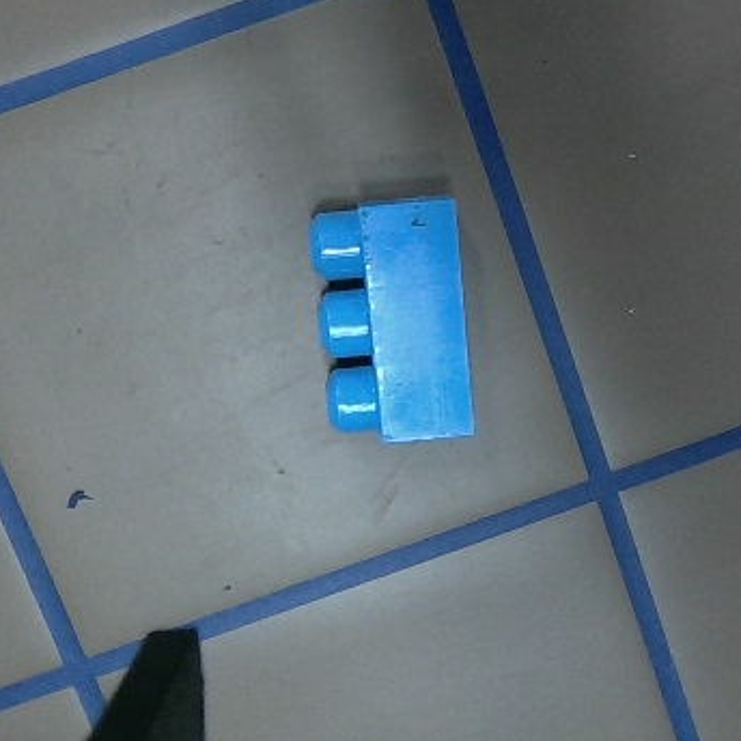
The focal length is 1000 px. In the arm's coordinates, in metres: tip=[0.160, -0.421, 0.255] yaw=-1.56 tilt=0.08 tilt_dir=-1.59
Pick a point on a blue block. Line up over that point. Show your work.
Blue block: at (401, 322)
Going straight down, the gripper lands at: (422, 368)
Error right in the image ≈ -0.008 m
Error up in the image ≈ 0.019 m
Image right, in the arm's axes = (cos(yaw), sin(yaw)) = (cos(-1.56), sin(-1.56)) = (0.011, -1.000)
Image up, in the arm's axes = (-sin(yaw), cos(yaw)) = (1.000, 0.011)
Move = error right × image right + error up × image up = -0.008 × (0.011, -1.000) + 0.019 × (1.000, 0.011) = (0.019, 0.008) m
New position = tip + move = (0.160, -0.421) + (0.019, 0.008) = (0.179, -0.413) m
Distance to move = √(0.019² + 0.008²) = 0.021 m
Lined up before moving (within 0.02 m)? 0.021 ≥ 0.02, so no
